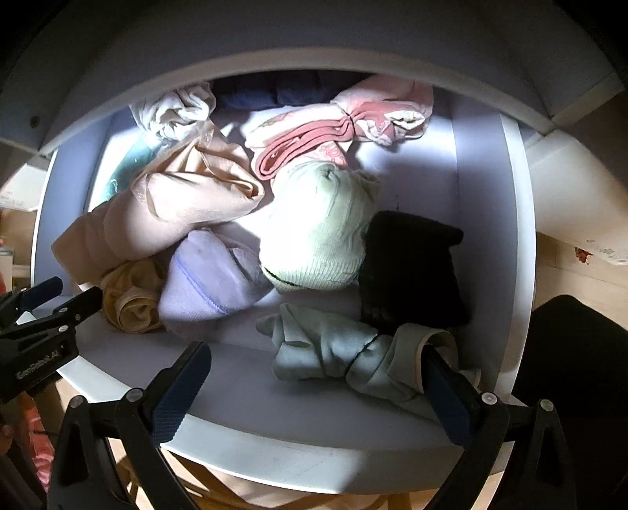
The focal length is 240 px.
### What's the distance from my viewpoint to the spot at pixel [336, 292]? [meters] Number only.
0.372

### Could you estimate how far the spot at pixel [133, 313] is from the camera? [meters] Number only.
0.343

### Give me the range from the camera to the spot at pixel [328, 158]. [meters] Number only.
0.333

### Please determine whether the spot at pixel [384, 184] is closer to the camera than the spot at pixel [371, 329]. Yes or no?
No

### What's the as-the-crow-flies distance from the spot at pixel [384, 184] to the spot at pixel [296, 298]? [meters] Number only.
0.238

